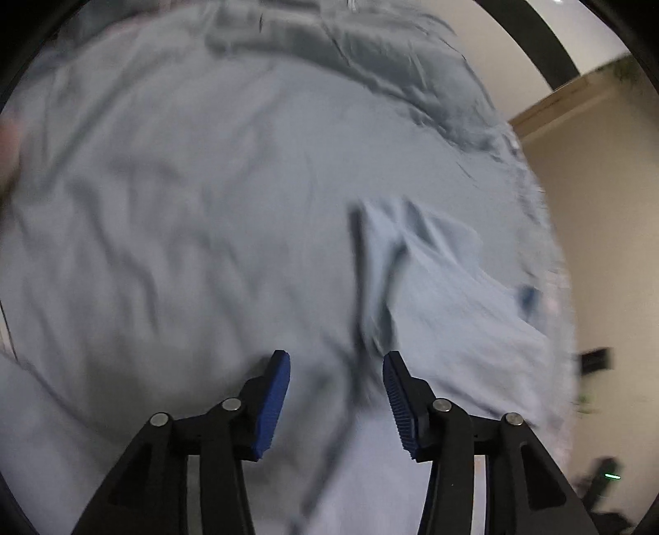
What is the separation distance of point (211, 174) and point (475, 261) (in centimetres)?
23.4

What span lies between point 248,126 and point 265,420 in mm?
190

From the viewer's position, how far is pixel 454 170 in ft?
1.022

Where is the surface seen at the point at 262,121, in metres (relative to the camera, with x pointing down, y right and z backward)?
(-0.131, -0.056, -0.162)

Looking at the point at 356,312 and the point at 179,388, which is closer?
the point at 179,388

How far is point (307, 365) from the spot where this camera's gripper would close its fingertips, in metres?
0.021

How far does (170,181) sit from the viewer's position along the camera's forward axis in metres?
0.124

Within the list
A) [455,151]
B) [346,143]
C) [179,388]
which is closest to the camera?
[179,388]

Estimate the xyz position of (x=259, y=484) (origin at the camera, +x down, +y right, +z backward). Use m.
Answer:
(0.114, -0.043, -0.109)

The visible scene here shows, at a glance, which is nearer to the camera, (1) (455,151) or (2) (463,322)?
(2) (463,322)

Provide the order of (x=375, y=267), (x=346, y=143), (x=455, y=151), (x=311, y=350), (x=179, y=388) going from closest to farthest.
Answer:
(x=179, y=388) → (x=311, y=350) → (x=375, y=267) → (x=346, y=143) → (x=455, y=151)

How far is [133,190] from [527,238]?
0.569 m

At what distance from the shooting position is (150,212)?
0.117 meters

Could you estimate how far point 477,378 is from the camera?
19.9 cm

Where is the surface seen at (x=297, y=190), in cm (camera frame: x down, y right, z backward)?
(-6.5, -2.4, -15.9)

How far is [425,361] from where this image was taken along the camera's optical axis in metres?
0.173

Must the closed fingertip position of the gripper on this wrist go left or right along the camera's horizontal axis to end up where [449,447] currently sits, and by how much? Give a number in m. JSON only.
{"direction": "right", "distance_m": 0.034}

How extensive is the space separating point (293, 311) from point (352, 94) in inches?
10.59

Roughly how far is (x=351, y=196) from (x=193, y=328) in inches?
5.57

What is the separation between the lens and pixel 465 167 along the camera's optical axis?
0.342 metres

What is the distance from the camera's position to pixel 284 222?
150 mm

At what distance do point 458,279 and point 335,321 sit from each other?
12.0cm

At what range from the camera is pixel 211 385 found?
115 millimetres

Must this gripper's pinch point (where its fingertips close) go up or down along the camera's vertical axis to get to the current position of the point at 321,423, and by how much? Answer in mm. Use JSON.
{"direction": "down", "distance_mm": 46}

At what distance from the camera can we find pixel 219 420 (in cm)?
6.8

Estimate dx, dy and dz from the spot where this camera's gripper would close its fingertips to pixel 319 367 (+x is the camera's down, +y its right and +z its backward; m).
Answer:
(0.012, -0.008, -0.013)

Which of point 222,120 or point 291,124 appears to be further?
point 291,124
